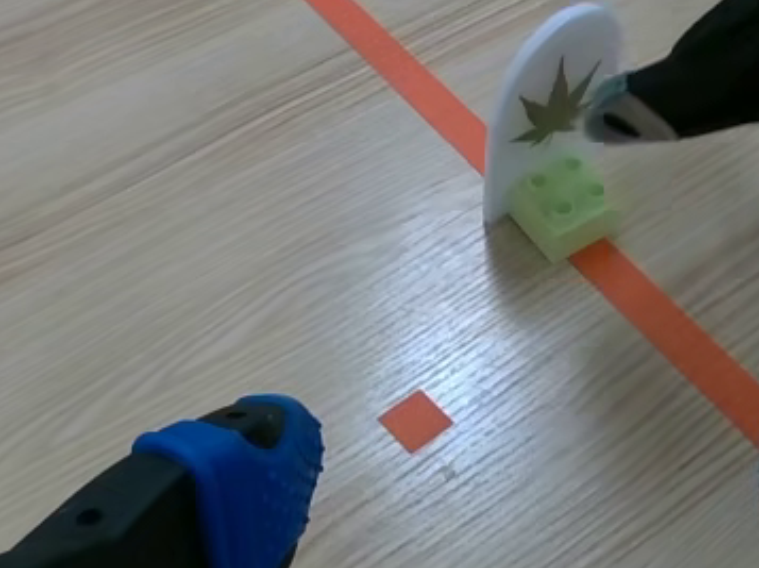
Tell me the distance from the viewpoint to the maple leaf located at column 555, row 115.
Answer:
Roughly 30.5 centimetres.
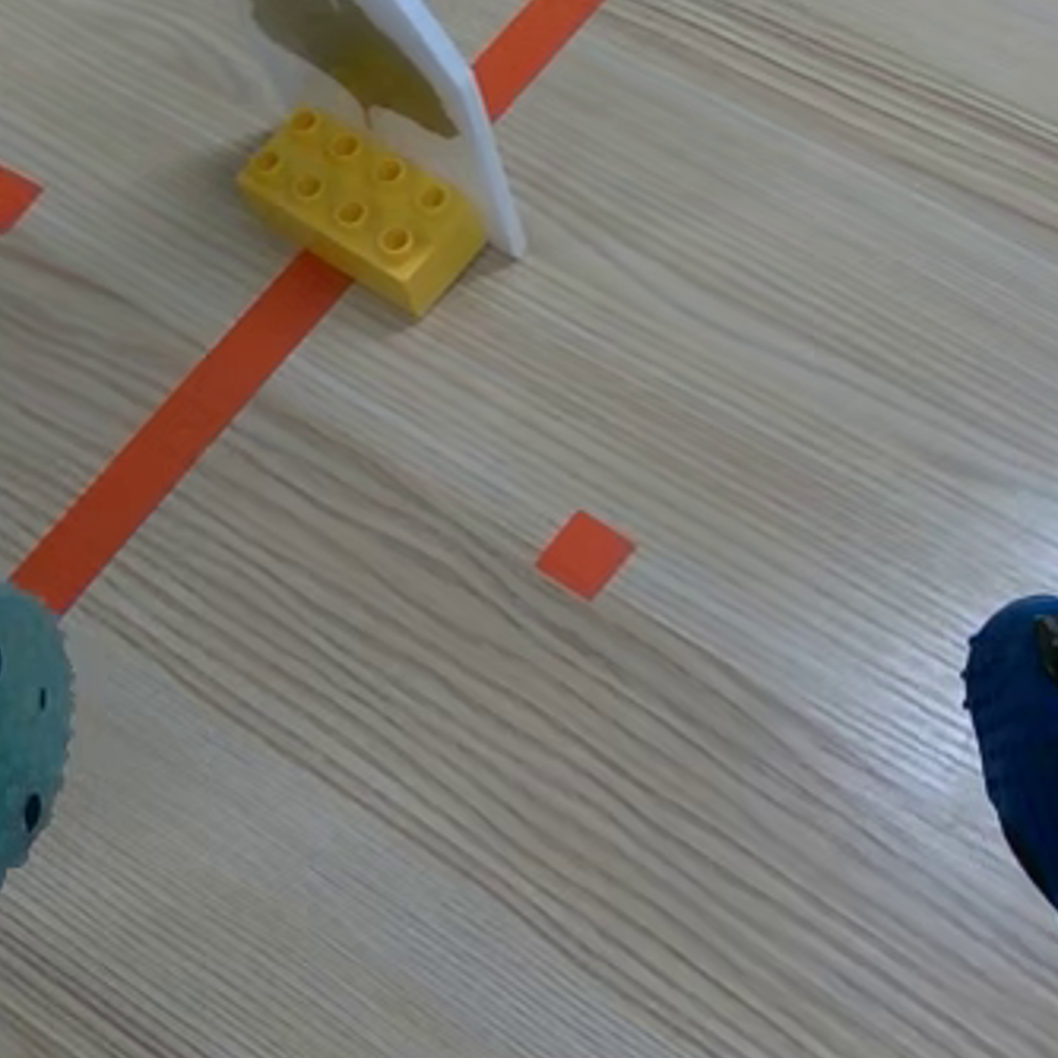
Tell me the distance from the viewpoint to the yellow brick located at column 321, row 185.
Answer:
Roughly 34.9 centimetres.
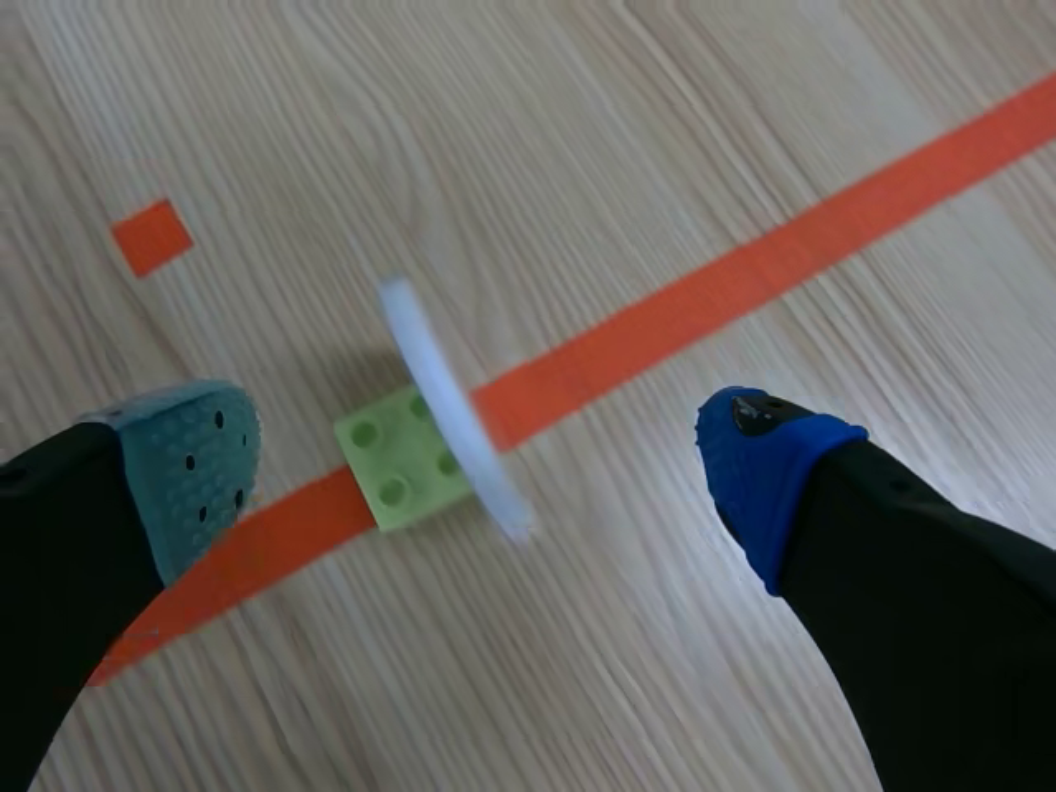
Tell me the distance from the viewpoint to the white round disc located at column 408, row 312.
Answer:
Roughly 19.9 centimetres.
